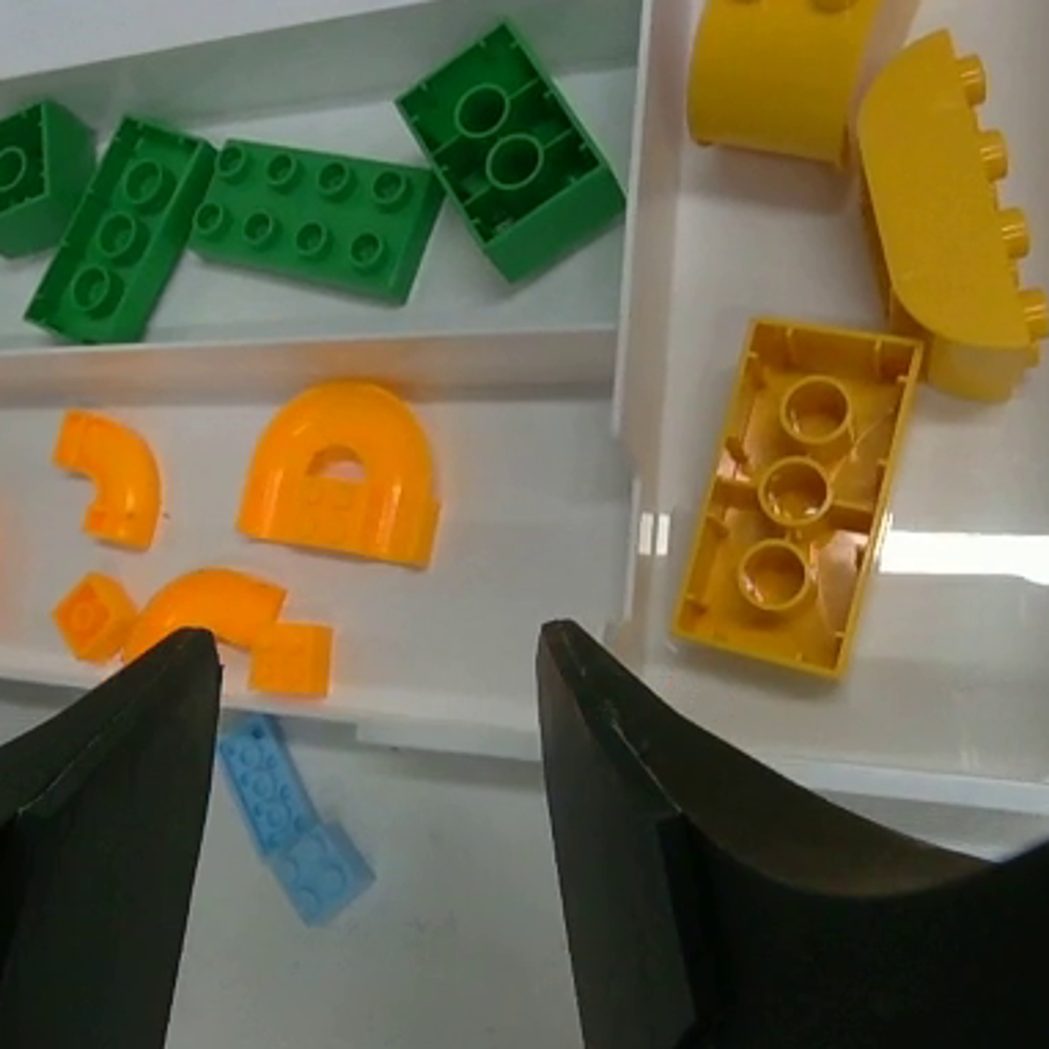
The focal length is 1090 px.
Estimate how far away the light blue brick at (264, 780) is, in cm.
25.4
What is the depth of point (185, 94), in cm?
29.0
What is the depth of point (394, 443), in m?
0.247
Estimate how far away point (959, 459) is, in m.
0.211
